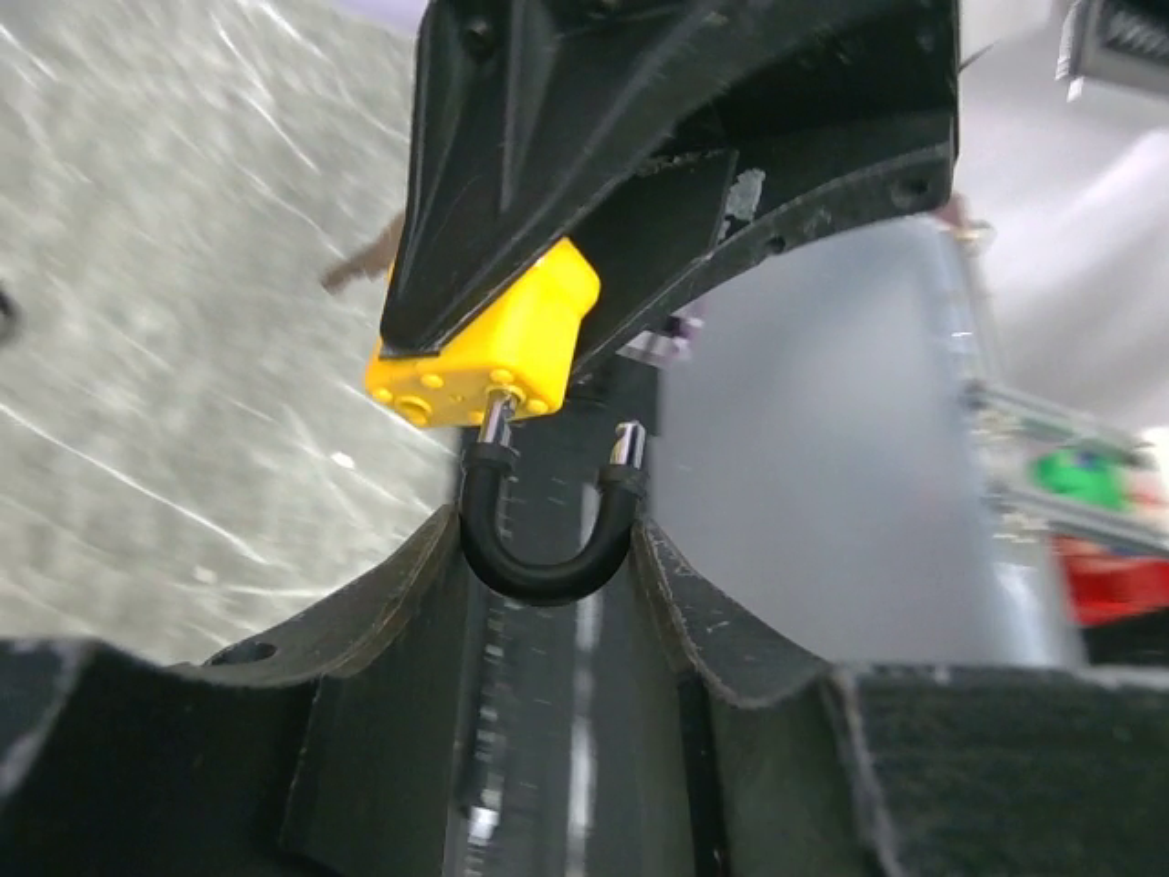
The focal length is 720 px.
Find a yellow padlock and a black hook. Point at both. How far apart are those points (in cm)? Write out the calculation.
Yellow padlock: at (517, 348), depth ~ 14.2 cm
Black hook: at (561, 583), depth ~ 13.0 cm
Offset across the image ~ 4.5 cm
Depth offset = 14.2 - 13.0 = 1.2 cm
Distance = sqrt(offset across the image**2 + depth offset**2) = sqrt(4.5**2 + 1.2**2) = 4.7 cm
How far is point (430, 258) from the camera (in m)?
0.148
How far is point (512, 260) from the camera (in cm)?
14.0
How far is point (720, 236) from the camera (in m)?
0.167
